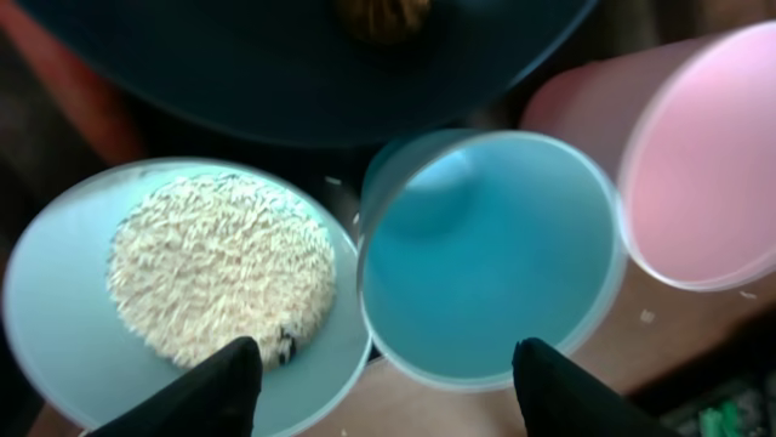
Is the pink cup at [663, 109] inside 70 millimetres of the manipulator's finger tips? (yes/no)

no

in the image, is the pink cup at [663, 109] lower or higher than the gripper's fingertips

higher

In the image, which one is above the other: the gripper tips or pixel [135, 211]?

pixel [135, 211]

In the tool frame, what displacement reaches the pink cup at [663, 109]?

73 millimetres to the right, 53 millimetres up, 35 millimetres forward

